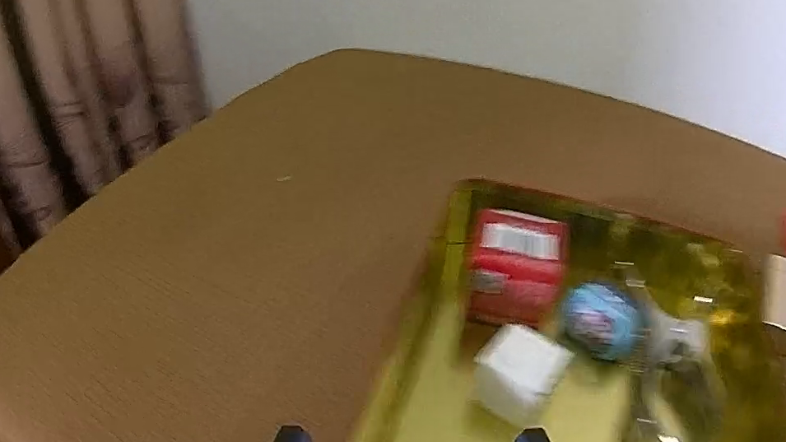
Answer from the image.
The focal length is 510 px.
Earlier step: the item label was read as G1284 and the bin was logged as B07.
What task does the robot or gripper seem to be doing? It seems to be picking up or placing small objects in a container on a table.
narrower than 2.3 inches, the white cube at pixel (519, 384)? yes
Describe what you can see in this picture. A yellowish see-through container on a brown surface holds a red box, a white cube, a blue ball-like item and some other things, with a pale wall and curtain behind.
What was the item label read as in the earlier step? G1284
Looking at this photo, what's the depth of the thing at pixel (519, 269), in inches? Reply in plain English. Looking through the camera, the thing at pixel (519, 269) is about 9.0 inches away.
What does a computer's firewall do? It filters network traffic to block unwanted connections.
